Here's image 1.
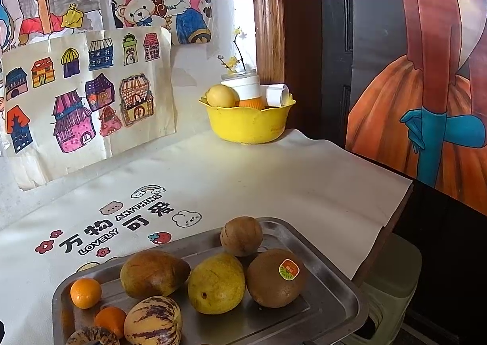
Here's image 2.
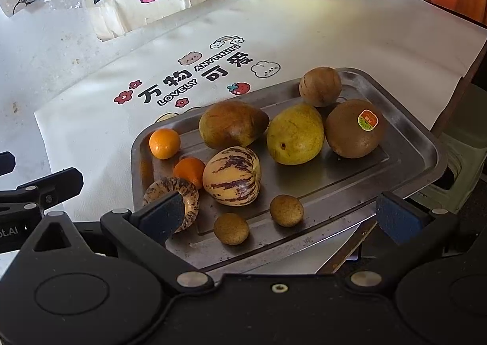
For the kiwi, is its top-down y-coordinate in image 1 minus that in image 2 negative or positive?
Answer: positive
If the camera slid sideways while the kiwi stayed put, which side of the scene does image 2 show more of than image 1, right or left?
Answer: left
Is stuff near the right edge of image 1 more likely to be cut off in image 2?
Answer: yes
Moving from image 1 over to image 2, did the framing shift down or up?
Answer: down
